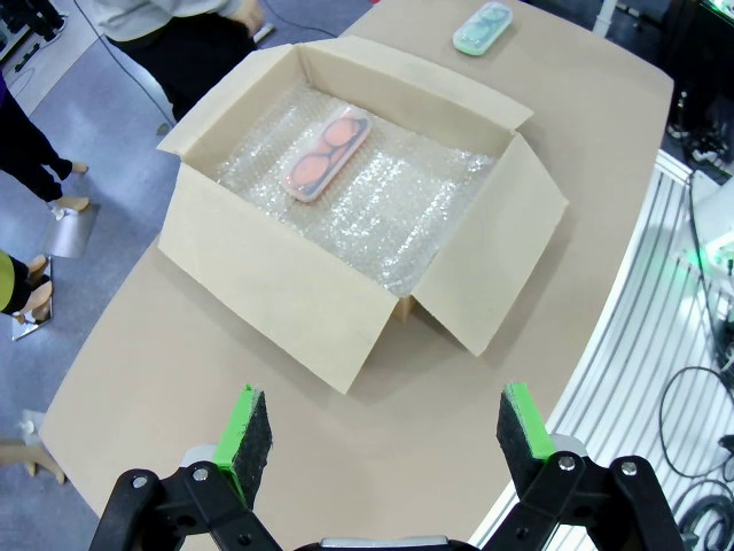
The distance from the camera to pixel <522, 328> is 19.2in.
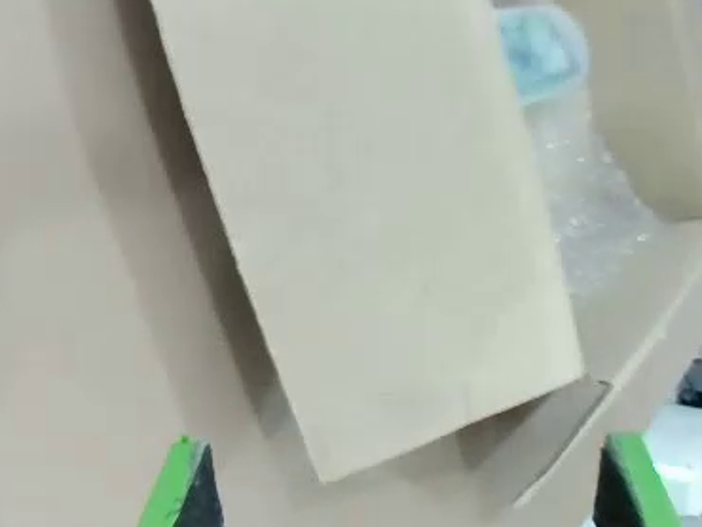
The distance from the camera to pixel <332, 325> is 10.4in.
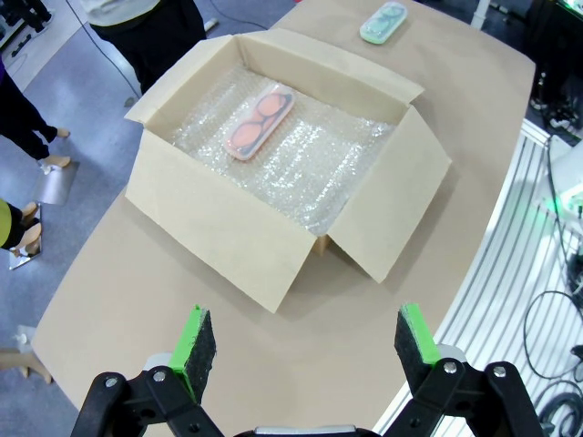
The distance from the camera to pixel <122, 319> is 19.6in.
